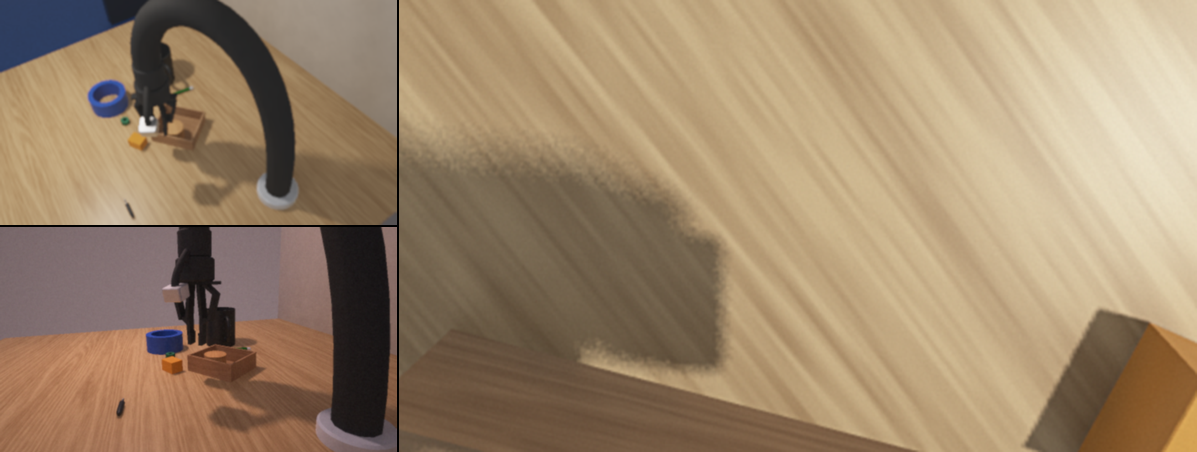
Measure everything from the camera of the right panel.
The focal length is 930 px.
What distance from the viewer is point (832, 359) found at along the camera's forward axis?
0.18 meters

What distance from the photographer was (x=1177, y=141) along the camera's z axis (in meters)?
0.16

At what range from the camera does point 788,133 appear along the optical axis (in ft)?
0.55

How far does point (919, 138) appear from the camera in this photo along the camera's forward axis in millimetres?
166

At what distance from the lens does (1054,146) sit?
0.17 metres

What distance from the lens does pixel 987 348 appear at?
0.18 meters

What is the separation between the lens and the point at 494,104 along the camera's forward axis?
16.7 centimetres

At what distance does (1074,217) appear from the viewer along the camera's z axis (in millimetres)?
169

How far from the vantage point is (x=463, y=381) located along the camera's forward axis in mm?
162
